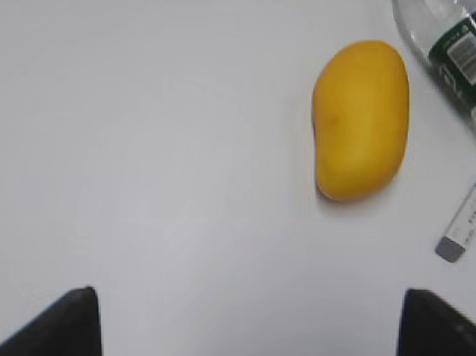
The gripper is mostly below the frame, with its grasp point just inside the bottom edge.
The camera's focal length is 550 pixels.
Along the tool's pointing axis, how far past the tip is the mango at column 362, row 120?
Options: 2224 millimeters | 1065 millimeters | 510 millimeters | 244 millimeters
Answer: 244 millimeters
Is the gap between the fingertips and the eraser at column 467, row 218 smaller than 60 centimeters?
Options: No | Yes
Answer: Yes
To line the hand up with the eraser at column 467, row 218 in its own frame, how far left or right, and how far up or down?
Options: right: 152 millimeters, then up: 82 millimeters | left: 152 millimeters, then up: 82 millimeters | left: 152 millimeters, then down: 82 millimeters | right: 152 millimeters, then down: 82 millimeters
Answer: right: 152 millimeters, then down: 82 millimeters
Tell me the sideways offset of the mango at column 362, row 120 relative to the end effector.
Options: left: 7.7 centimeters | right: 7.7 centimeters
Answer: right: 7.7 centimeters
